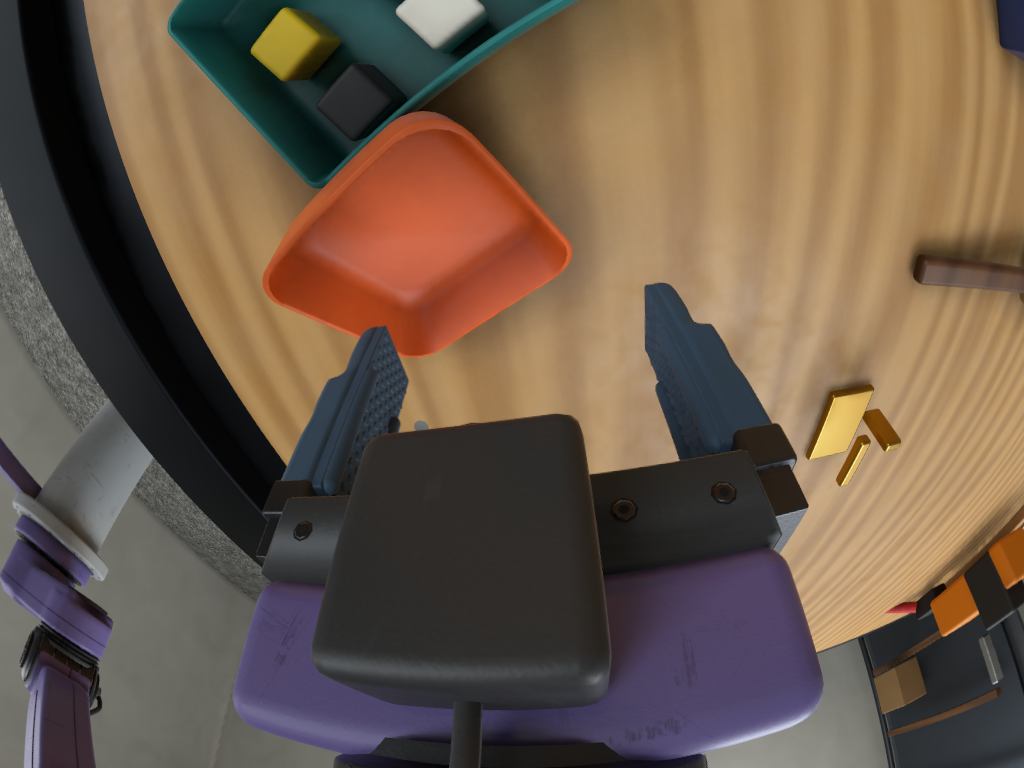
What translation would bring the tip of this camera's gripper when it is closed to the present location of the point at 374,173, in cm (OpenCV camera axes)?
(-6.0, -7.1, 0.1)

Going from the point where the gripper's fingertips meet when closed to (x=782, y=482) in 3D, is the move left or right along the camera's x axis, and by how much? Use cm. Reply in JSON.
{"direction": "right", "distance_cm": 5.3}

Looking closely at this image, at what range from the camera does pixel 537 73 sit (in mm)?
164

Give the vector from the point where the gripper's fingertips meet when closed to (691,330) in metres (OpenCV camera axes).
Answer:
(0.050, 0.003, -0.042)

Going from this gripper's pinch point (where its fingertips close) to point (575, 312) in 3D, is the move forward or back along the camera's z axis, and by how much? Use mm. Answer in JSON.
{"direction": "forward", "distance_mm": 90}

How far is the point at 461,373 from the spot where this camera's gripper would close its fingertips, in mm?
127

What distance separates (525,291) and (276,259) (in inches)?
4.68

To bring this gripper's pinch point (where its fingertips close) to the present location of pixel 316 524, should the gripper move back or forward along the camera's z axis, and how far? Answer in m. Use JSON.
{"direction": "back", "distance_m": 0.082}

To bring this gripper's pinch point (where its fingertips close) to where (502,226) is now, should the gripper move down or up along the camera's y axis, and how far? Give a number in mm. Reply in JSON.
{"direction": "up", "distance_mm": 62}

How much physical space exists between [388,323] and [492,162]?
0.375ft

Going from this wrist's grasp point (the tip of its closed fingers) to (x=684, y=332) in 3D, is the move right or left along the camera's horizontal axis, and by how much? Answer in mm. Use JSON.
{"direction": "right", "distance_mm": 48}

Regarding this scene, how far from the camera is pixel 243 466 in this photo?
338 millimetres

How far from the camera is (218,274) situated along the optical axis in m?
0.231

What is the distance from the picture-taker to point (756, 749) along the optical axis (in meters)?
1.610

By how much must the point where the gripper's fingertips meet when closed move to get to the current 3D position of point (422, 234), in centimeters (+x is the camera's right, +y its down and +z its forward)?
(-4.6, -5.5, 4.0)

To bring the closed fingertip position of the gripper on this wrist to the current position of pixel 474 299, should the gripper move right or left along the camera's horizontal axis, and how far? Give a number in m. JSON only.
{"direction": "left", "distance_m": 0.022}

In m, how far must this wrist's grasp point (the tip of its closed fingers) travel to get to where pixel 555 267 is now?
0.062

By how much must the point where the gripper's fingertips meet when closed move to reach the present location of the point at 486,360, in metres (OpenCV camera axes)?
(-0.019, 0.003, 0.114)

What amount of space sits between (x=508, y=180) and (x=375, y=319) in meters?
0.107

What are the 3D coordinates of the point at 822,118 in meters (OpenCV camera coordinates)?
(0.172, -0.147, 0.158)
